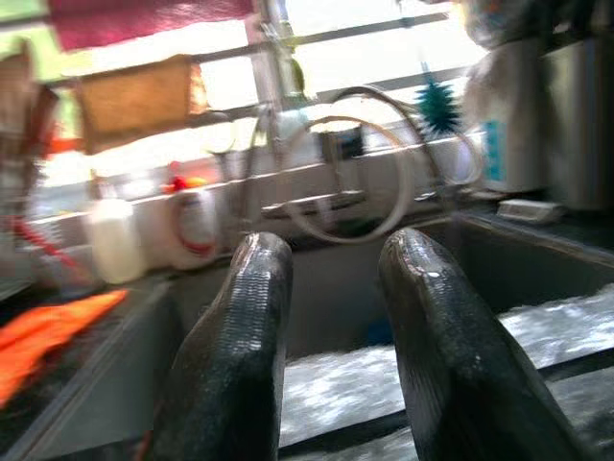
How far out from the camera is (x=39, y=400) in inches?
13.15

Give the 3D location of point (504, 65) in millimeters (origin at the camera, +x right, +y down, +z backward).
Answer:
(291, -241, -567)

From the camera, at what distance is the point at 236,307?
0.216 feet

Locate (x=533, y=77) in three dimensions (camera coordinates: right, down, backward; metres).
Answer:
(0.326, -0.218, -0.551)

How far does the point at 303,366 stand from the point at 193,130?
0.55m

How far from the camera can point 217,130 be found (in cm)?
68.9

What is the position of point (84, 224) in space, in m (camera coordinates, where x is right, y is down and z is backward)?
(-0.376, -0.006, -0.638)

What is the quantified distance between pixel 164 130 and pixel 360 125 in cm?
34.4

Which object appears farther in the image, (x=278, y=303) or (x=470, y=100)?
(x=470, y=100)

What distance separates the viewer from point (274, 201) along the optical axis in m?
0.67

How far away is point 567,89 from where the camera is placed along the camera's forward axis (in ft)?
1.63

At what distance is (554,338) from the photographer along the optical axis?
23.1 centimetres

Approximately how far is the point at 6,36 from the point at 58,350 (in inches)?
20.48

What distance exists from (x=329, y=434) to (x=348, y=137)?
0.58 meters

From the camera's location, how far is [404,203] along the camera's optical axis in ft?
2.25

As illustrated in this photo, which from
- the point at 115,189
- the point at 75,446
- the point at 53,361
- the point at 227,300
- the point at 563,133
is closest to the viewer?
the point at 227,300

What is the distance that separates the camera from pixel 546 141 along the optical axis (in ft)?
1.83

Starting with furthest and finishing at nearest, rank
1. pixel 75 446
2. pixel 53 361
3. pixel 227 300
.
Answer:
pixel 53 361
pixel 75 446
pixel 227 300

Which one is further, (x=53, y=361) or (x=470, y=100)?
(x=470, y=100)

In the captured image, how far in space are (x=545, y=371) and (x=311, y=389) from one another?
130 mm

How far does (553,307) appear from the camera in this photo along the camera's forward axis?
10.31 inches

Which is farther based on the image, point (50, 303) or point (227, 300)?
point (50, 303)

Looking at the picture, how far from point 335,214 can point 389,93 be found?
0.745 feet
